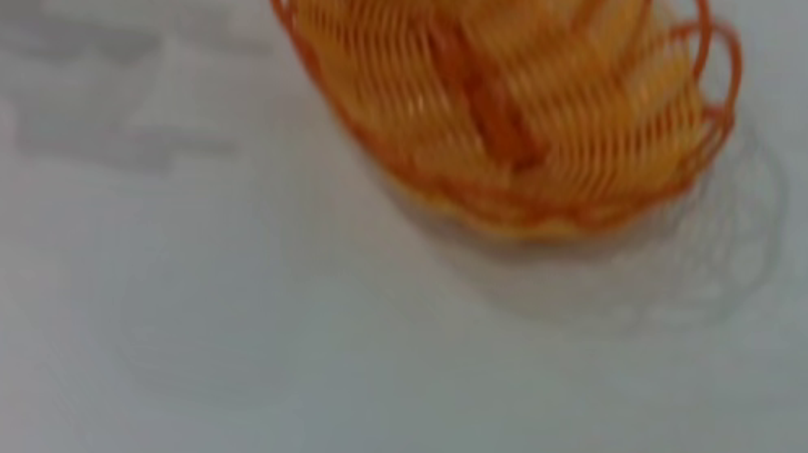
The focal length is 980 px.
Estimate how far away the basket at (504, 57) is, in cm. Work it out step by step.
True size ~ 14.2 cm
Edge pixels: (311, 77), (740, 77)
Size in pixels = 740 - 311 = 429 px
Depth = focal length * true size / size in pixels = 980 * 14.2 / 429 = 32.4 cm
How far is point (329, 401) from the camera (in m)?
0.277
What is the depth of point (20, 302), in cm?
30.3
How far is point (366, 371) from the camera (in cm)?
28.2
